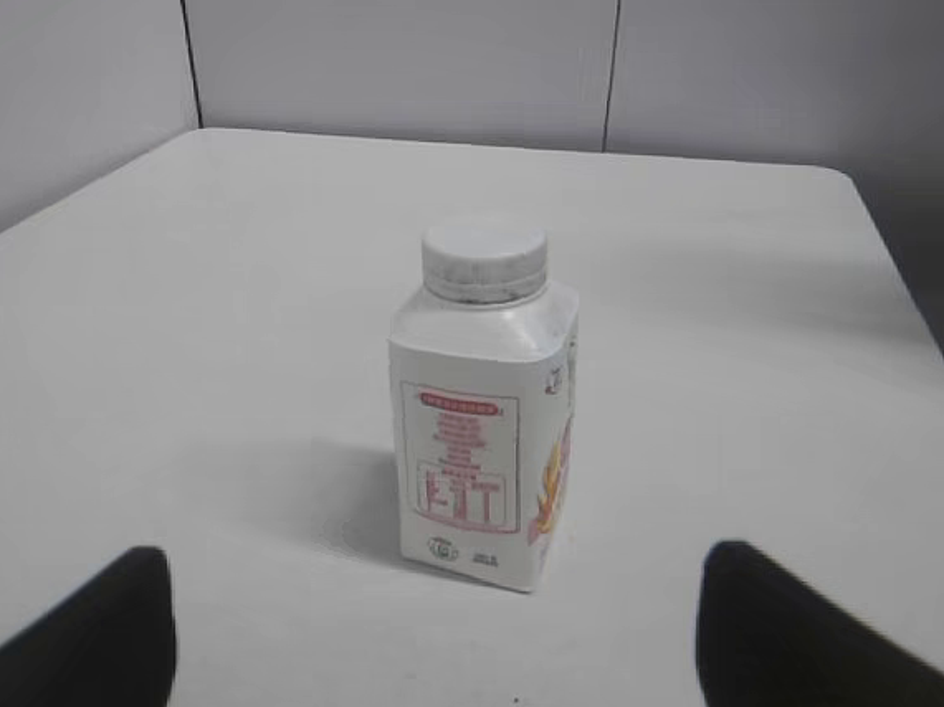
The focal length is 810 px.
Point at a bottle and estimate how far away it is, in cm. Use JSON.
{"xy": [483, 446], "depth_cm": 29.1}
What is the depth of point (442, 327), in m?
0.280
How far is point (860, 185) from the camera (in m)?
0.737
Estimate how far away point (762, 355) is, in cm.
46.8
